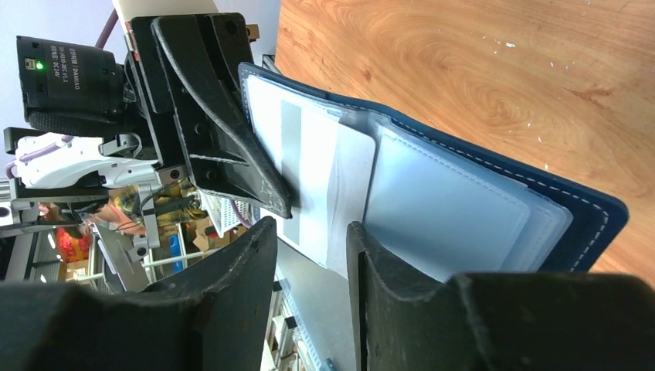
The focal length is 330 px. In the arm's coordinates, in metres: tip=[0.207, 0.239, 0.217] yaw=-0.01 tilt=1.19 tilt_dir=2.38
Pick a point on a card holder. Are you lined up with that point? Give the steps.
Card holder: at (599, 212)
Going straight down, the gripper lands at: (330, 220)
Error right in the image ≈ 0.091 m
Error up in the image ≈ 0.022 m
Image right, in the arm's axes = (cos(yaw), sin(yaw)) = (cos(-0.01), sin(-0.01)) = (1.000, -0.010)
Image up, in the arm's axes = (-sin(yaw), cos(yaw)) = (0.010, 1.000)
Move = error right × image right + error up × image up = 0.091 × (1.000, -0.010) + 0.022 × (0.010, 1.000) = (0.091, 0.021) m
New position = tip + move = (0.207, 0.239) + (0.091, 0.021) = (0.298, 0.260) m
Distance to move = √(0.091² + 0.021²) = 0.093 m
Lined up (within 0.02 m)? 0.093 ≥ 0.02, so no
